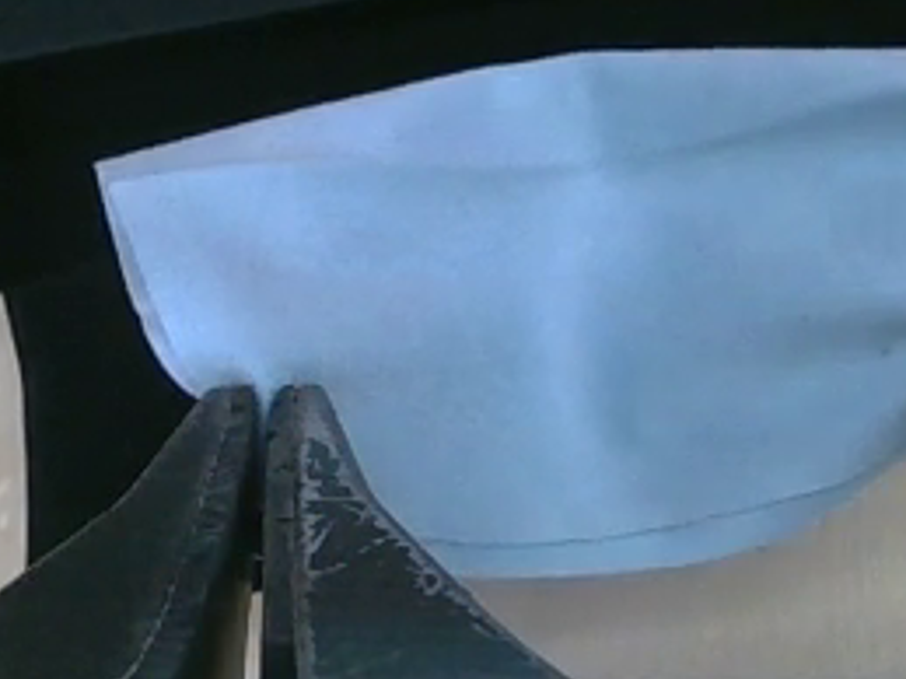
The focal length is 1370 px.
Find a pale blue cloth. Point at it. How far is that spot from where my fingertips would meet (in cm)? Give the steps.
Where the fingertips would meet: at (264, 416), depth ≈ 14.8 cm
Pale blue cloth: at (627, 306), depth ≈ 17.8 cm
Forward = object depth - fingertip depth = 17.8 - 14.8 = 3.0 cm
Right of the fingertips ≈ 4.6 cm
Down from the fingertips ≈ -0.9 cm
Distance = √(forward² + right² + down²) = √(3.0² + 4.6² + (-0.9)²) = 5.6 cm
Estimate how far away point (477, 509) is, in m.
0.174
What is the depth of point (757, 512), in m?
0.172
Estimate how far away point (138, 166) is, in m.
0.168
